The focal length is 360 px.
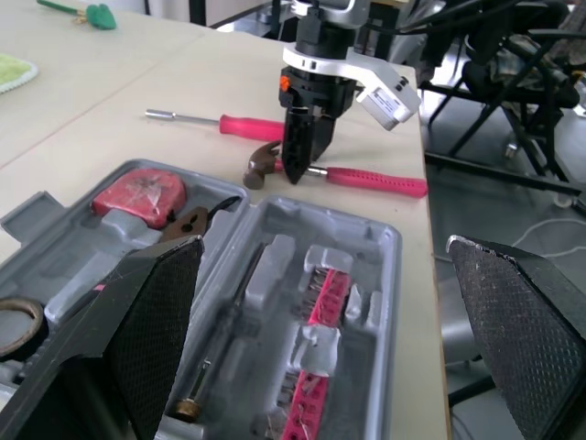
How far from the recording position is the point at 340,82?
0.975ft

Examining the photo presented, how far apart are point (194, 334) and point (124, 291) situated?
142mm

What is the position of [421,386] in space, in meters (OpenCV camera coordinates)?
(0.073, 0.096, 0.207)

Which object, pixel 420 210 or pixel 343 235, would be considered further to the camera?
pixel 420 210

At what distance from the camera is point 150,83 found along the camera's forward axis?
0.486 m

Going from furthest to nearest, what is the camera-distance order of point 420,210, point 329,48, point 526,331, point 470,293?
point 420,210 → point 329,48 → point 470,293 → point 526,331

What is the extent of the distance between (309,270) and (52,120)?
0.340 meters

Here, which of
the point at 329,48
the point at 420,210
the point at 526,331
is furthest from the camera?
the point at 420,210

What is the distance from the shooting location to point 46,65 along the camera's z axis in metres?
0.489

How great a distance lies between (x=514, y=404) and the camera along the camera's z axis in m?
0.072

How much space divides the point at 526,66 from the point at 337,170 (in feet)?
4.565

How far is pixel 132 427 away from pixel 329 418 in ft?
0.476

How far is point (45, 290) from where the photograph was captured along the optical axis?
0.720 feet

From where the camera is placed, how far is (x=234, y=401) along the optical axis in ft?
0.611

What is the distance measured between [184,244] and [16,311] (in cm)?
17.9

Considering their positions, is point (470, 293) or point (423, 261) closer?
point (470, 293)

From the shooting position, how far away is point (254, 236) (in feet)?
0.856

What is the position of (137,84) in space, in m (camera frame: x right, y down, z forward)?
(-0.207, -0.176, 0.479)

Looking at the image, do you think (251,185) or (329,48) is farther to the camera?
(251,185)

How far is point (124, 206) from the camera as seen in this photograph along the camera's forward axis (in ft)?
0.865

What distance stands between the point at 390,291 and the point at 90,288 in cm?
18.2

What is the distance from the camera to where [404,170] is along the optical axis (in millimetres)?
387

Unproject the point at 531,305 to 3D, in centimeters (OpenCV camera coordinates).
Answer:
(4.5, 1.6, 6.8)
